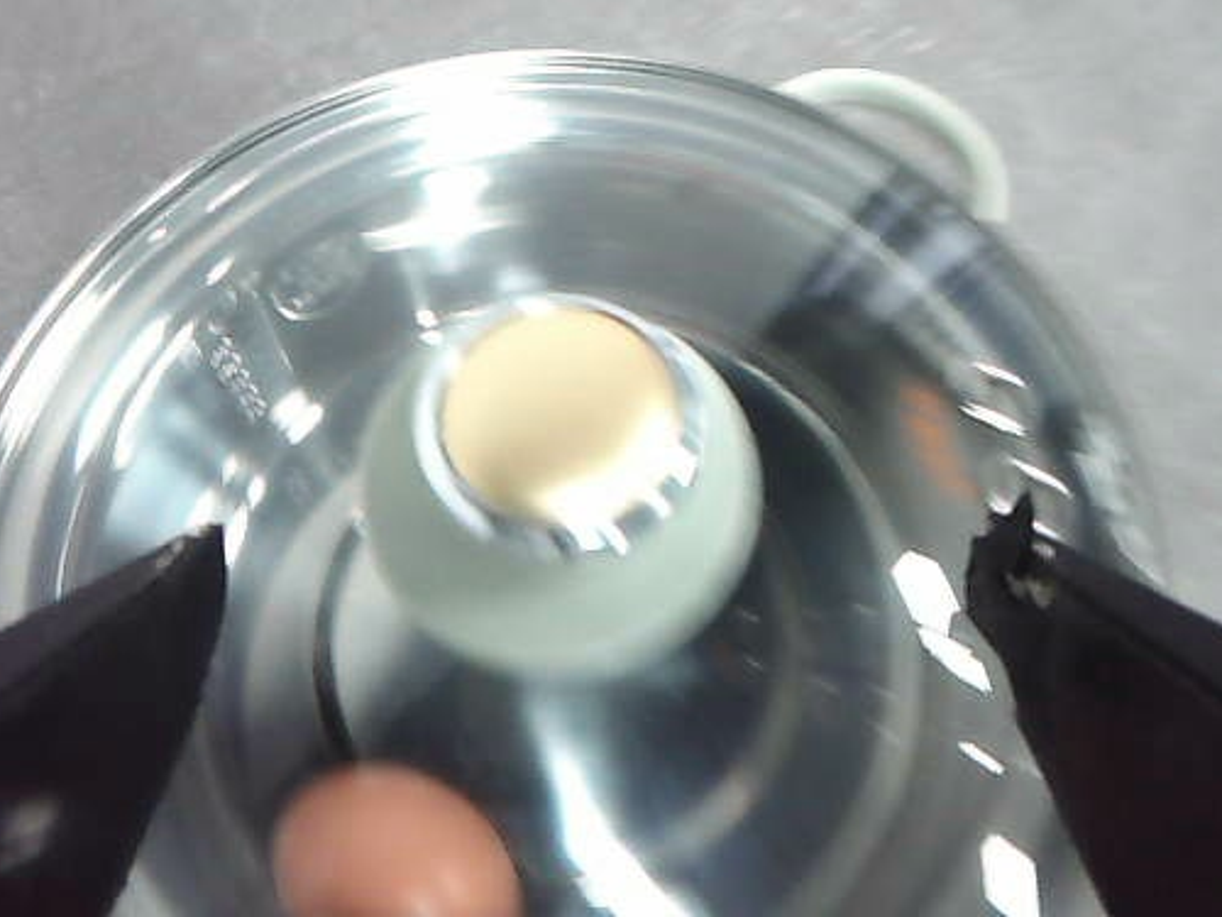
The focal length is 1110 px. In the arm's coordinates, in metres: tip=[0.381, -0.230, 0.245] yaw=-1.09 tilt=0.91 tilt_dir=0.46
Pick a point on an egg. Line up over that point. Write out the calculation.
Egg: at (394, 852)
Spot straight below the gripper: (593, 803)
Offset right in the picture ≈ -0.044 m
Offset up in the picture ≈ -0.015 m
Picture right, in the arm's axes = (cos(yaw), sin(yaw)) = (cos(-1.09), sin(-1.09)) = (0.462, -0.887)
Picture up, in the arm's axes = (-sin(yaw), cos(yaw)) = (0.887, 0.462)
Move = offset right * picture right + offset up * picture up = -0.044 * (0.462, -0.887) + (-0.015) * (0.887, 0.462) = (-0.034, 0.032) m
New position = tip + move = (0.381, -0.230) + (-0.034, 0.032) = (0.347, -0.198) m
Distance to move = sqrt((-0.034)^2 + 0.032^2) = 0.047 m
Already lined up (within 0.02 m)? 0.047 >= 0.02, so no
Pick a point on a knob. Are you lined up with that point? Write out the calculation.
Knob: at (558, 504)
Spot straight below the gripper: (593, 803)
Offset right in the picture ≈ -0.007 m
Offset up in the picture ≈ 0.023 m
Picture right, in the arm's axes = (cos(yaw), sin(yaw)) = (cos(-1.09), sin(-1.09)) = (0.462, -0.887)
Picture up, in the arm's axes = (-sin(yaw), cos(yaw)) = (0.887, 0.462)
Move = offset right * picture right + offset up * picture up = -0.007 * (0.462, -0.887) + 0.023 * (0.887, 0.462) = (0.017, 0.017) m
New position = tip + move = (0.381, -0.230) + (0.017, 0.017) = (0.398, -0.213) m
Distance to move = sqrt(0.017^2 + 0.017^2) = 0.024 m
Lined up (within 0.02 m)? 0.024 >= 0.02, so no
